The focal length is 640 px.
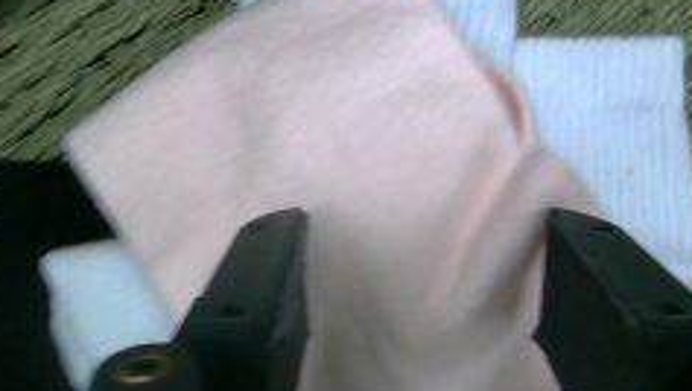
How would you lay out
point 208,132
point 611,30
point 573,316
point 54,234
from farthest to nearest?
point 611,30 → point 54,234 → point 208,132 → point 573,316

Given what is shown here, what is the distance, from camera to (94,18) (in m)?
0.168

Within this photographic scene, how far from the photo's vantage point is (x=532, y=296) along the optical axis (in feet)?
0.315

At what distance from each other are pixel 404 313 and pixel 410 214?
1.5cm

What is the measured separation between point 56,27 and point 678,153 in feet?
0.543

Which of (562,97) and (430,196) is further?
(562,97)

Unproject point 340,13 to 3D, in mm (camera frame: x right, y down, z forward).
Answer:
(-1, -37, 129)

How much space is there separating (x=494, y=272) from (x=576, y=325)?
1.5cm

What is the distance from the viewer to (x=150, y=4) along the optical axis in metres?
0.169

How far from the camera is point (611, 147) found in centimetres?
16.4

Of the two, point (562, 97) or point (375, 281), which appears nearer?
point (375, 281)

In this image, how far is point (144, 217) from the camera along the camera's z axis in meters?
0.113

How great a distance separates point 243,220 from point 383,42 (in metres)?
0.040

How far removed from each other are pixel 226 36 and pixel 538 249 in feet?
0.244

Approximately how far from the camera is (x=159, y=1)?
16.9 centimetres

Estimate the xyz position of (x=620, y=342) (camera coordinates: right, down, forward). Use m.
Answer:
(0.032, 0.017, 0.072)

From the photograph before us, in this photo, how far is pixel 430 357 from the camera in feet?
0.308

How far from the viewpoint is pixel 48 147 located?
16.2 centimetres

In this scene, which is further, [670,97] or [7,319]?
[670,97]

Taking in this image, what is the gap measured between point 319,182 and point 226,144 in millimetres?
28

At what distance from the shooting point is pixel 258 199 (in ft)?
0.342

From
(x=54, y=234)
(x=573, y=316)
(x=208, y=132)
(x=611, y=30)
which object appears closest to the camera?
(x=573, y=316)

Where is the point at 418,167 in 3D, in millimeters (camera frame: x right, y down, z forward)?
(11, -4, 99)
